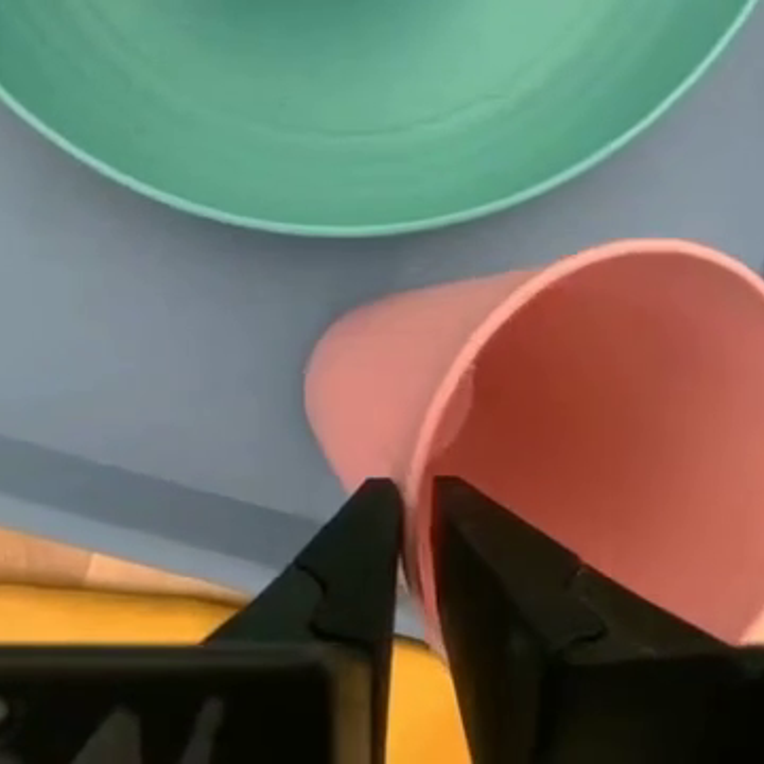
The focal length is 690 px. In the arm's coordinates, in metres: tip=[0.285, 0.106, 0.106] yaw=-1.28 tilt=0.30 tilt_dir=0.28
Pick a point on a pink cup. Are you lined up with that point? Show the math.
Pink cup: at (627, 433)
Where the gripper would land: (376, 425)
Offset right in the picture ~ 0.053 m
Offset up in the picture ~ 0.006 m
Picture right, in the arm's axes = (cos(yaw), sin(yaw)) = (cos(-1.28), sin(-1.28)) = (0.287, -0.958)
Picture up, in the arm's axes = (-sin(yaw), cos(yaw)) = (0.958, 0.287)
Move = offset right * picture right + offset up * picture up = 0.053 * (0.287, -0.958) + 0.006 * (0.958, 0.287) = (0.021, -0.049) m
New position = tip + move = (0.285, 0.106) + (0.021, -0.049) = (0.306, 0.057) m
Distance to move = sqrt(0.021**2 + (-0.049)**2) = 0.053 m
Lined up (within 0.02 m)? 0.053 >= 0.02, so no
